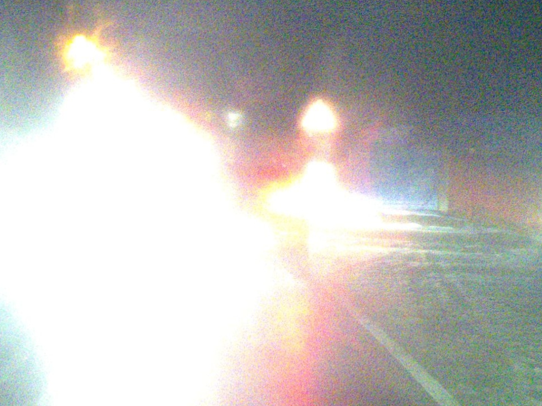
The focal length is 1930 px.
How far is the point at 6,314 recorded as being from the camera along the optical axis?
52796 mm

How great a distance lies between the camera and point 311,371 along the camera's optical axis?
14.5m

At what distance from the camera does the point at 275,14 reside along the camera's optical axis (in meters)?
53.0

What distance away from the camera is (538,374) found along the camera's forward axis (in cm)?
1427

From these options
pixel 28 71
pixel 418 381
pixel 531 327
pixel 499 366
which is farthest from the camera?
pixel 28 71

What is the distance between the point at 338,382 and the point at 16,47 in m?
39.9

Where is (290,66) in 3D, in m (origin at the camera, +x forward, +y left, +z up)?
(53.18, -0.54, 3.72)

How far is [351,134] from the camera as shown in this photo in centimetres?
5317

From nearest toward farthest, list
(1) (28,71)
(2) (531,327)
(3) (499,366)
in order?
(3) (499,366) < (2) (531,327) < (1) (28,71)

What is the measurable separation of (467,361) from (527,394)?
2264 mm

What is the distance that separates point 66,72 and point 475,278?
93.0 ft

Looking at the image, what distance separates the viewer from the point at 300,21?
5310cm

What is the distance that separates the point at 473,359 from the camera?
15.8 meters

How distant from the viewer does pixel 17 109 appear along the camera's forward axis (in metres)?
52.8

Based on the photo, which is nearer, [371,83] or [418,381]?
[418,381]

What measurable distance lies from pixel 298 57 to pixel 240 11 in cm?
201

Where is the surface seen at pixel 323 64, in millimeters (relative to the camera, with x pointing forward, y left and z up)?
(53066, -1449, 3787)

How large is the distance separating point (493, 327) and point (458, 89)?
34444 millimetres

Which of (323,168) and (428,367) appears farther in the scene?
(323,168)

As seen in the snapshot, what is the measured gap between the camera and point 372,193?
53.1 m

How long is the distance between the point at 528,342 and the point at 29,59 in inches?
1472

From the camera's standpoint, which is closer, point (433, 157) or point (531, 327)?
point (531, 327)

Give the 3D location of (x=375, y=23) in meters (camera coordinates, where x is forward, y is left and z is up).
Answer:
(53.00, -2.85, 4.88)
